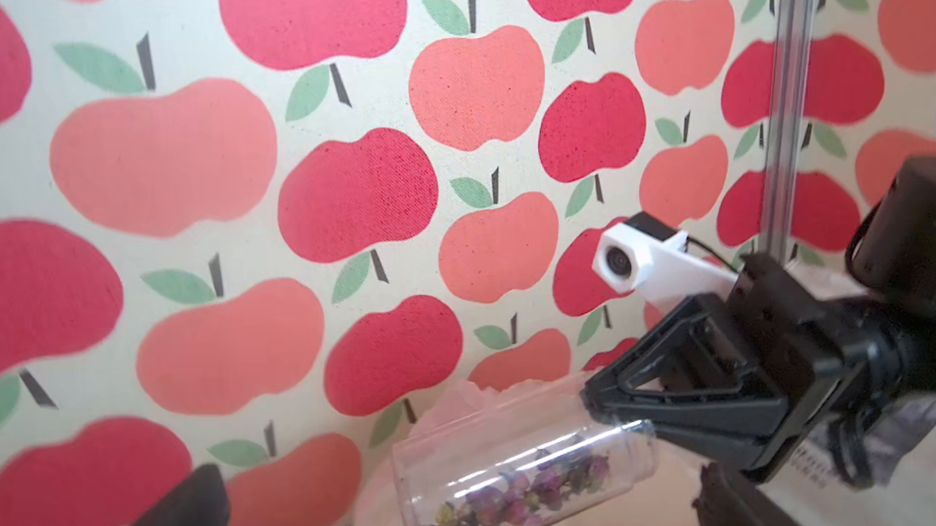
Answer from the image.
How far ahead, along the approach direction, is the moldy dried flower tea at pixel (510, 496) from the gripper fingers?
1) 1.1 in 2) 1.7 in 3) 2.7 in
3) 2.7 in
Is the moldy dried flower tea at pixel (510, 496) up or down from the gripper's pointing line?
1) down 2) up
1) down
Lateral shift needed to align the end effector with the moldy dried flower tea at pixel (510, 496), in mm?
Right by 20 mm.
